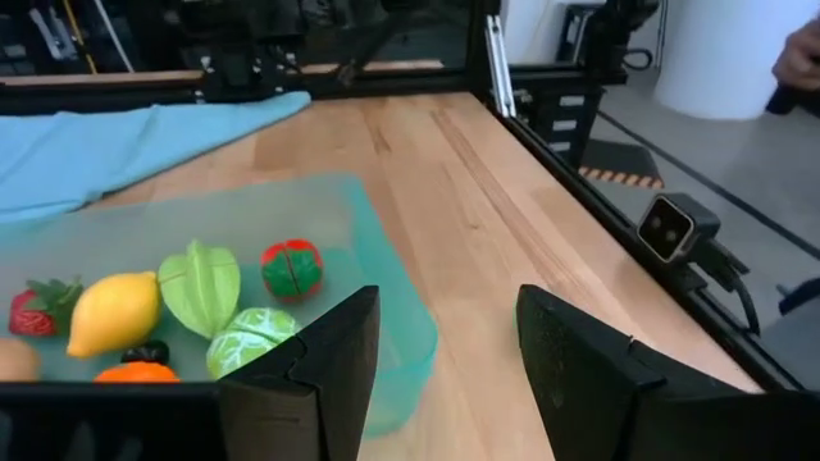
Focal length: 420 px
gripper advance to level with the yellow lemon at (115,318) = 11.8 cm
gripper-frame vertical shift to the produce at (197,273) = down: 5.9 cm
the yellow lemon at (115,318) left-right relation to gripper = left
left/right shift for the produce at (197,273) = left: 15.1 cm
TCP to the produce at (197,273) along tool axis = 14.6 cm
